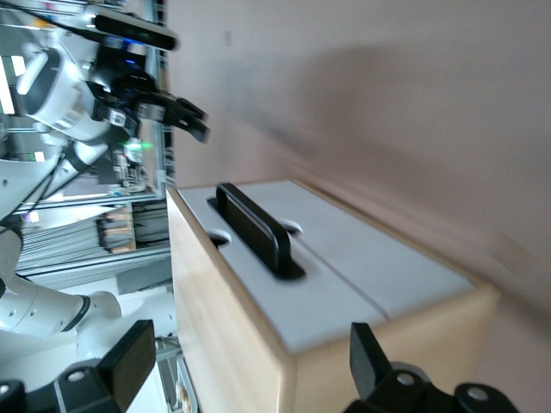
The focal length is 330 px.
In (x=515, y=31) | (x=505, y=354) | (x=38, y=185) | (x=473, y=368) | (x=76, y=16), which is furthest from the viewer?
(x=38, y=185)

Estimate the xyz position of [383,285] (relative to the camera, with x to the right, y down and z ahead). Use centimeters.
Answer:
(8.3, 6.0, 25.9)

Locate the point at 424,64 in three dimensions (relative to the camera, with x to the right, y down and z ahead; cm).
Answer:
(13.8, -13.5, 31.1)

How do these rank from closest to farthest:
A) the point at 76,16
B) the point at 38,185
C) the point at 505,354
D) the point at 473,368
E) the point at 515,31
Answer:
the point at 515,31 < the point at 505,354 < the point at 473,368 < the point at 76,16 < the point at 38,185

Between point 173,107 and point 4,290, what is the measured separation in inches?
20.12

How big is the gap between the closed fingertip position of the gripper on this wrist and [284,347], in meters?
0.047

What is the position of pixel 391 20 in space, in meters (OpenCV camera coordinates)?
(0.116, -0.191, 0.337)

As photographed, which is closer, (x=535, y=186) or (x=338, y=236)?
(x=535, y=186)

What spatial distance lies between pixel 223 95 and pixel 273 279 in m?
0.618

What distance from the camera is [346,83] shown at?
16.08 inches

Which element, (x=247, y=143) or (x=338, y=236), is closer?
(x=338, y=236)

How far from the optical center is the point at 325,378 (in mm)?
203

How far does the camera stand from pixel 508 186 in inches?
10.18

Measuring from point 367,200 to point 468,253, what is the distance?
136mm

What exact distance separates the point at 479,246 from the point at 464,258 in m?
0.019

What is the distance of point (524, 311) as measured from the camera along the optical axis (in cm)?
26.2

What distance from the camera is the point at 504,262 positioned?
0.885 feet

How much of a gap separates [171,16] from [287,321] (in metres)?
1.143

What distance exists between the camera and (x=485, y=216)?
278 mm

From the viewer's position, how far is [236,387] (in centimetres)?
27.1

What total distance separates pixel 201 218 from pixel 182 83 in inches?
33.63

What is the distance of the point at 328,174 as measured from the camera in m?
0.470

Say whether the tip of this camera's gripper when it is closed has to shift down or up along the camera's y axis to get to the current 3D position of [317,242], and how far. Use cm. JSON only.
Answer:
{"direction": "up", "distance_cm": 2.6}

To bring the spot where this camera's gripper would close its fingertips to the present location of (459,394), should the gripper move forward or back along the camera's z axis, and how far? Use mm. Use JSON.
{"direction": "back", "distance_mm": 67}

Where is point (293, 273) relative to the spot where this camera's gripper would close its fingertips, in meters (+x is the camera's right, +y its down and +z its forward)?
(0.023, -0.007, 0.108)

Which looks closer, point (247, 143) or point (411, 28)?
point (411, 28)

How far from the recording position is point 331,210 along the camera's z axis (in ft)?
1.326
